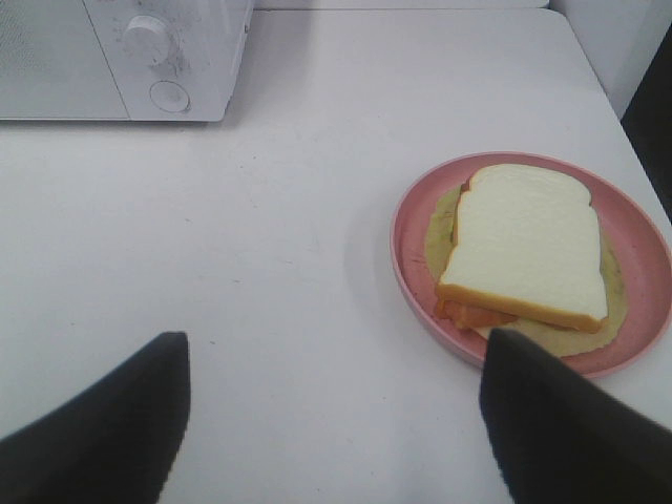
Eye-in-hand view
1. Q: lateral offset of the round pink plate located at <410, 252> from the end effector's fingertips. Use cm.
7 cm to the right or so.
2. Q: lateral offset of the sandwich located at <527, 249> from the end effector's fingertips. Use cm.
14 cm to the right or so.
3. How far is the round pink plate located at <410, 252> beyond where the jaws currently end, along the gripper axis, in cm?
Still 29 cm.
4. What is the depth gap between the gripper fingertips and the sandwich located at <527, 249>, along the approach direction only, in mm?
239 mm.
